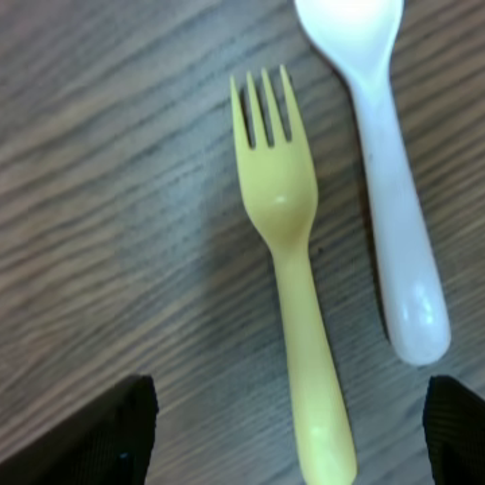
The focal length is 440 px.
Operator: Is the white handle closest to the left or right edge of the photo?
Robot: Right.
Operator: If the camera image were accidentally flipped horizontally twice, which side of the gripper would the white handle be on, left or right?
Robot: Right.
